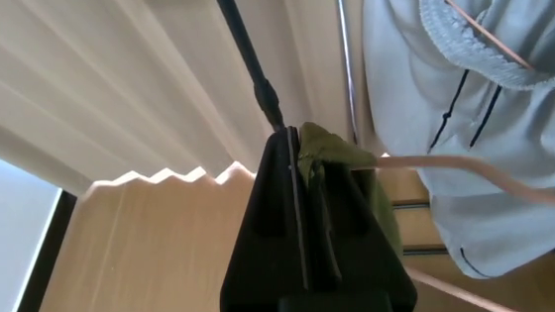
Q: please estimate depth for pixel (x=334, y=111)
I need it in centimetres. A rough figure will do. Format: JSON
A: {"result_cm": 104}
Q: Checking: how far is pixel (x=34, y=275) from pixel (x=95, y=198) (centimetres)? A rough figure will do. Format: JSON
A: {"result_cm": 42}
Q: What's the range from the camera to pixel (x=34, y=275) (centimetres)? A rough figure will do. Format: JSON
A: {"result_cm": 147}
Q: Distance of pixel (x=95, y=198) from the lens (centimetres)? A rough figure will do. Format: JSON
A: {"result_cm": 164}
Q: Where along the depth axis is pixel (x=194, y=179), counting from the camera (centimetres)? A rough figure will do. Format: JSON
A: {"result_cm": 153}
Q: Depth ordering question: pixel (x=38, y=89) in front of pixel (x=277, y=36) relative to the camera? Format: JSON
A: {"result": false}
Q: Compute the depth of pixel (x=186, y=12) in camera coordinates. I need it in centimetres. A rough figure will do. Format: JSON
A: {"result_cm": 75}
